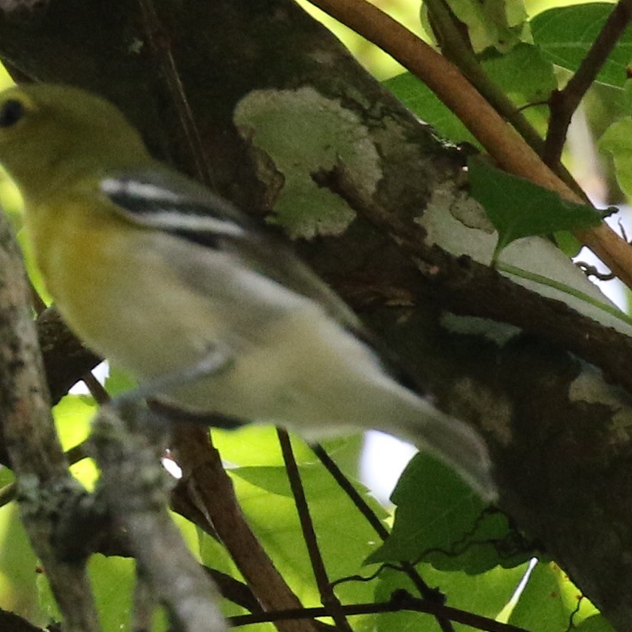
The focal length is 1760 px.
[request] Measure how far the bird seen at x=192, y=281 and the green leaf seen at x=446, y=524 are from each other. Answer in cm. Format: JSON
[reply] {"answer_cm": 11.6}
